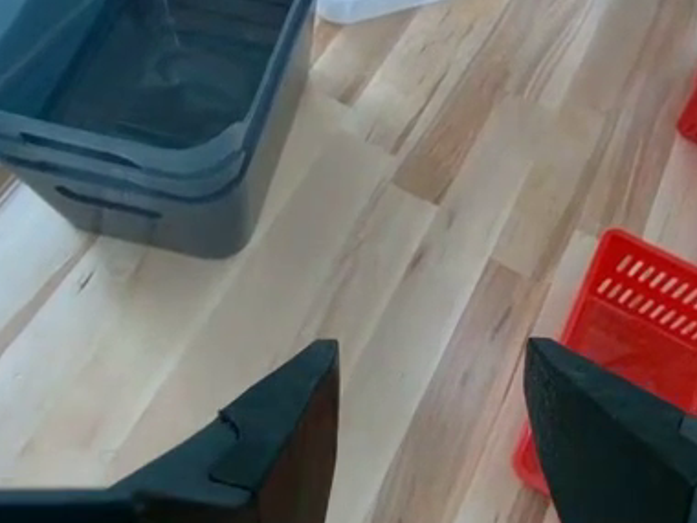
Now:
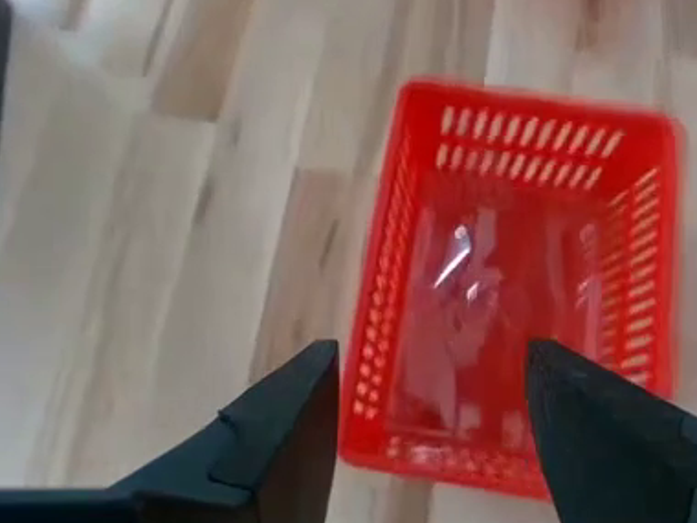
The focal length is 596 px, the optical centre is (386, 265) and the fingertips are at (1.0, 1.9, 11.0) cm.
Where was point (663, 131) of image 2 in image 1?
out of view
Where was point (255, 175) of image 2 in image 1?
[458, 255]
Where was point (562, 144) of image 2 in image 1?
out of view
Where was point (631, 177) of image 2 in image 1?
out of view
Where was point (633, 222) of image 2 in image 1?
out of view
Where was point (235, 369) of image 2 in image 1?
[411, 395]
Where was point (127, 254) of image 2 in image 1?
[350, 282]
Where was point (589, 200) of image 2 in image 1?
out of view
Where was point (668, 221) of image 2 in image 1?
out of view
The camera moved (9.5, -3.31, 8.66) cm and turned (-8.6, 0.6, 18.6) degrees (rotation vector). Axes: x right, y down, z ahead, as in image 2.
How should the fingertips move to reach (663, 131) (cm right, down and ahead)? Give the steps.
In image 1: out of view, so can't triangulate
Estimated depth ≈ 23.7 cm
Right of the camera = (x - centre x) * depth / focal length = (663 - 386) * 23.7 / 596 = 11.0 cm
Down from the camera = (y - centre y) * depth / focal length = (131 - 265) * 23.7 / 596 = -5.3 cm
Offset = (right, down, depth) - fingertips = (11.0, -5.3, 23.7) - (1.0, 1.9, 11.0) = (10.0, -7.2, 12.7) cm
Between the fingers? no
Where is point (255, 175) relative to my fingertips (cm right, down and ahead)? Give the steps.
In image 1: (458, 255)
Lens distortion: small
With the camera's turn undone = (458, 255) rotated by (8.6, -0.6, -18.6) degrees = (431, 144)
Parallax in x = 431 - 255 = 176 px
Pixels from centre = 431 - 386 = 45 px
Depth = (focal length * move right - pixels from centre * move ahead) / parallax = (596 * 9.5 - 45 * 8.66) / 176 = (5662 - 389.7) / 176 = 5272.3 / 176 = 30.0 cm
Right of the camera = (x - centre x) * depth / focal length = (255 - 386) * 30.0 / 596 = -6.6 cm
Down from the camera = (y - centre y) * depth / focal length = (175 - 265) * 30.0 / 596 = -4.5 cm
Offset = (right, down, depth) - fingertips = (-6.6, -4.5, 30.0) - (1.0, 1.9, 11.0) = (-7.6, -6.4, 19.0) cm
Between the fingers? no
